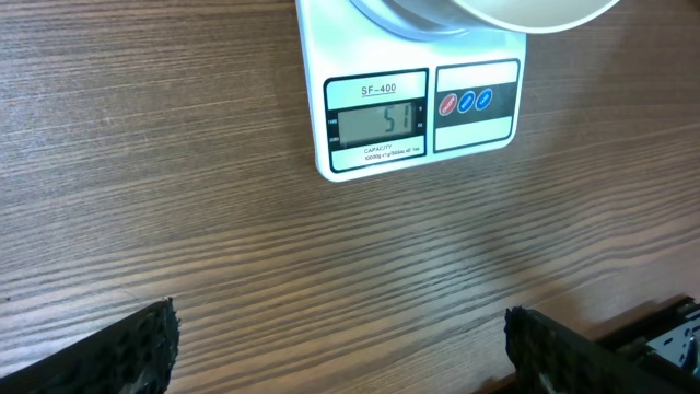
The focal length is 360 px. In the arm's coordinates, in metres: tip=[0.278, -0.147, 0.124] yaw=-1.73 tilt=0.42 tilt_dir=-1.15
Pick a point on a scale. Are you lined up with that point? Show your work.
Scale: at (413, 81)
Spot straight below the gripper: (270, 203)
Error right in the picture ≈ 0.084 m
Error up in the picture ≈ 0.074 m
Picture right, in the arm's axes = (cos(yaw), sin(yaw)) = (cos(-1.73), sin(-1.73)) = (-0.159, -0.987)
Picture up, in the arm's axes = (-sin(yaw), cos(yaw)) = (0.987, -0.159)
Move = error right × picture right + error up × picture up = 0.084 × (-0.159, -0.987) + 0.074 × (0.987, -0.159) = (0.060, -0.095) m
Goal = tip + move = (0.278, -0.147) + (0.060, -0.095) = (0.338, -0.242) m
Distance to move = √(0.060² + (-0.095)²) = 0.112 m
Lined up (within 0.02 m)? 0.112 ≥ 0.02, so no
